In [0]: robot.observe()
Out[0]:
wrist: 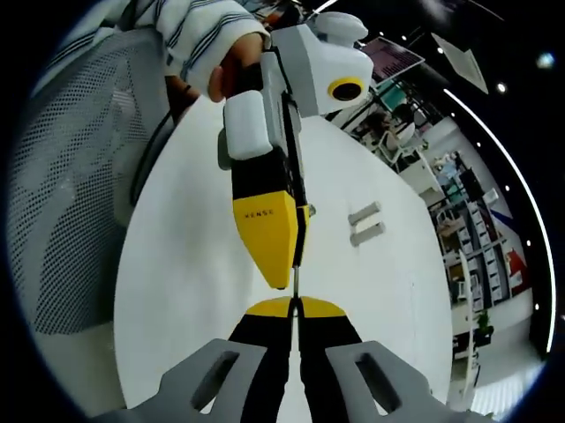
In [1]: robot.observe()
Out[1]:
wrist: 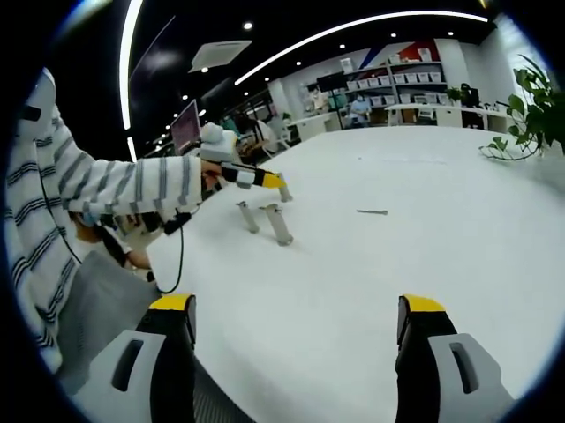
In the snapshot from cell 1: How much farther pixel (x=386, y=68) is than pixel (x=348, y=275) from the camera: 2.979 meters.
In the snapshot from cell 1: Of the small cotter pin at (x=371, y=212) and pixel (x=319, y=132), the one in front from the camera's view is the small cotter pin at (x=371, y=212).
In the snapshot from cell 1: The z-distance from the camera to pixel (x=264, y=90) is 5.083 meters.
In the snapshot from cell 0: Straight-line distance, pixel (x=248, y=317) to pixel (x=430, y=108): 6.329 meters.
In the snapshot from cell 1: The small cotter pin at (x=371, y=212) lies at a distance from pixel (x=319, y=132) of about 3.562 meters.
